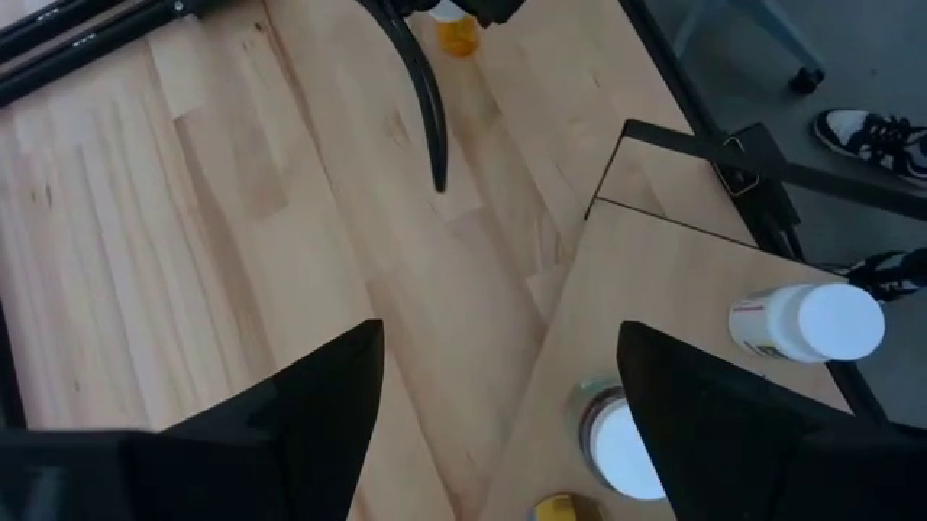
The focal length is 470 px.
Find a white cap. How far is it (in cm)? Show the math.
Position in the image: (842, 319)
Endpoints: (840, 282), (840, 359)
Size in pixels = 359 - 282 = 77 px
True size ~ 4.3 cm
Depth = focal length * true size / size in pixels = 470 * 4.3 / 77 = 26.2 cm
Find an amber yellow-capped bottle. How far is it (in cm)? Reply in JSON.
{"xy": [455, 23], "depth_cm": 43.2}
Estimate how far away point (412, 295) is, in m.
0.440
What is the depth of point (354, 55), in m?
0.488
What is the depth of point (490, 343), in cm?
42.3
